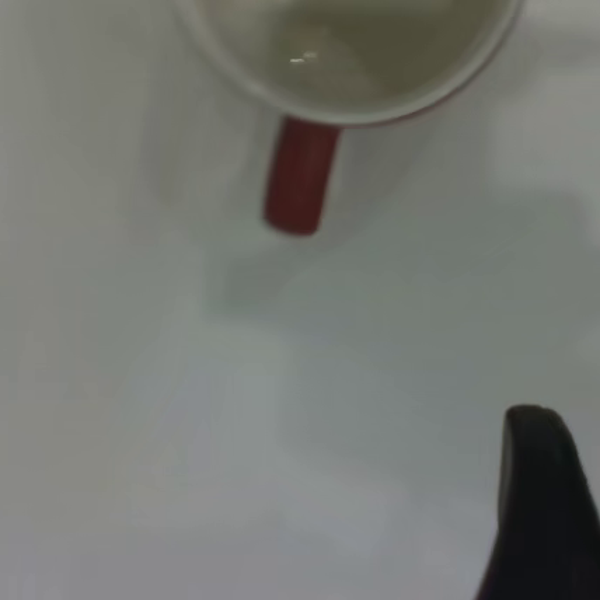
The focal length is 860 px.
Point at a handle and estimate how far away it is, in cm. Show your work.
Pixel: (306, 145)
Edges: (270, 171), (326, 183)
Size in pixels = √((326 - 270)² + (183 - 171)²) = 57 px
Actual size ≈ 1.7 cm
Depth = focal length · actual size / size in pixels = 860 · 1.7 / 57 = 25.6 cm
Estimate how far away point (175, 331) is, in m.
0.275
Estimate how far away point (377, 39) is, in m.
0.248
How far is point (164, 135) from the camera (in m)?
0.258
